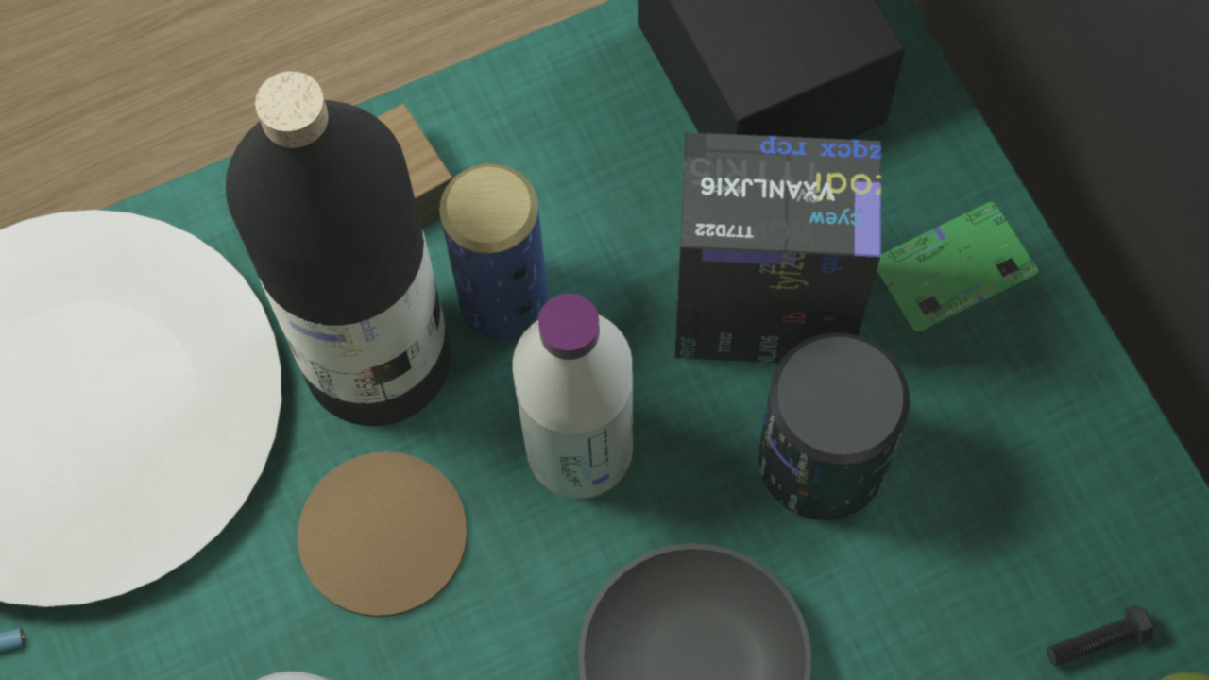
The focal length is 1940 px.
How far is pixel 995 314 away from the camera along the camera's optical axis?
1153 mm

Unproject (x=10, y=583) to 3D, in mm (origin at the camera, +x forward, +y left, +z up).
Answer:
(1082, 331, -136)

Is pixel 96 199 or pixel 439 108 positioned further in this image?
pixel 96 199

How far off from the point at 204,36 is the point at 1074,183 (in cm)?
128.4

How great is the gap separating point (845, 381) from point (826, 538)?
0.403 ft

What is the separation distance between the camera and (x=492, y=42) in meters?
2.279

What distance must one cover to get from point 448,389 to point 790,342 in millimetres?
203

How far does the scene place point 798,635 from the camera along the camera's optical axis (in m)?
1.058

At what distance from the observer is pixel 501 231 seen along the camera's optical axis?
3.381 feet

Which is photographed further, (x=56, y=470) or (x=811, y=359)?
(x=56, y=470)

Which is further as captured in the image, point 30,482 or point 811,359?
point 30,482

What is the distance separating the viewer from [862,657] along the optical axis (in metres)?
1.077

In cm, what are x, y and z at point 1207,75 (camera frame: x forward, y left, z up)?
(107.7, -33.5, 14.7)

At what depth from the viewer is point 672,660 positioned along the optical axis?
107.5 centimetres

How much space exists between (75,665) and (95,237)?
0.840 ft

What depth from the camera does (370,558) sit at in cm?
109.9

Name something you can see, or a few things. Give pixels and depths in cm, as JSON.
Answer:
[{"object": "box", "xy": [774, 243], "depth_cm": 99.9}, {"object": "bolt", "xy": [1104, 637], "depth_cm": 106.5}]

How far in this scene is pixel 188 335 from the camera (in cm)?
115.0
